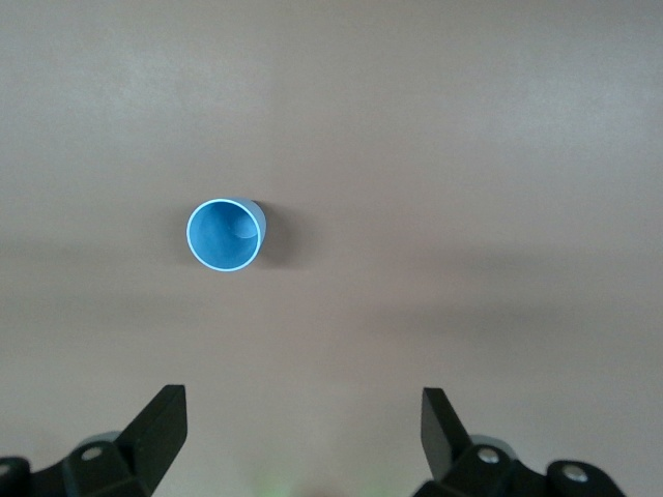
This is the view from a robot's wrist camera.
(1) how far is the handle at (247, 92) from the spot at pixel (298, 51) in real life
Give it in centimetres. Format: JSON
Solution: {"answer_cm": null}
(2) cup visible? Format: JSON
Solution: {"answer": true}
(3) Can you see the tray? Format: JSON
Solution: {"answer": false}
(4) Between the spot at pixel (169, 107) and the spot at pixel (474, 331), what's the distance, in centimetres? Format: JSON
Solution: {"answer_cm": 50.3}
